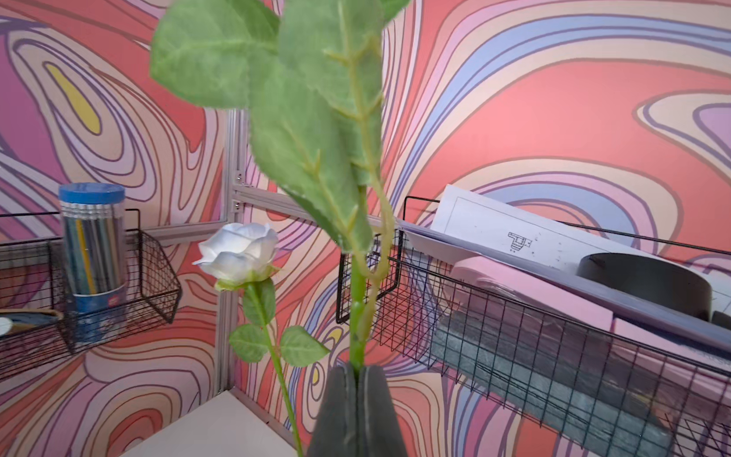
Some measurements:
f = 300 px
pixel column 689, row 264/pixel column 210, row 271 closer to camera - Pixel column 210, row 271.
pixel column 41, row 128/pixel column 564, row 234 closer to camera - Pixel column 564, row 234.
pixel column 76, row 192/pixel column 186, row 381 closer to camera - Pixel column 76, row 192.
